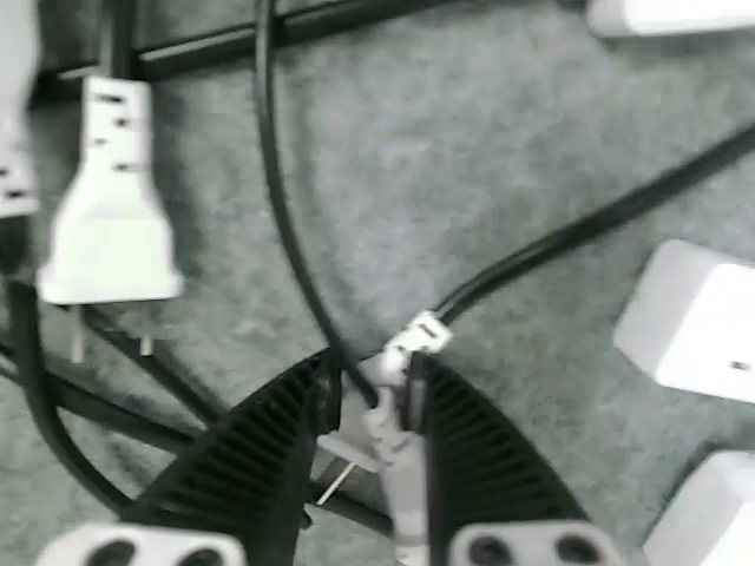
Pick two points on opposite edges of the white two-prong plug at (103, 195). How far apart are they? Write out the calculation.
Physical size ≈ 4.9 cm
Endpoints: (95, 76), (111, 302)
Size in pixels = √((111 − 95)² + (302 − 76)²) = 227 px
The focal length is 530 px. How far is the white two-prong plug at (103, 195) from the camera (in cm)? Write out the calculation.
Depth = focal length × physical size / size in pixels = 530 × 4.9 / 227 = 11.4 cm
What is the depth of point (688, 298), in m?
0.137
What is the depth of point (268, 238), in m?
0.133
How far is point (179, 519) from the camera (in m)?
0.080
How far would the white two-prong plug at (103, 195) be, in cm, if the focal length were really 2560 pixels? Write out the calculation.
Depth = focal length × physical size / size in pixels = 2560 × 4.9 / 227 = 55.3 cm
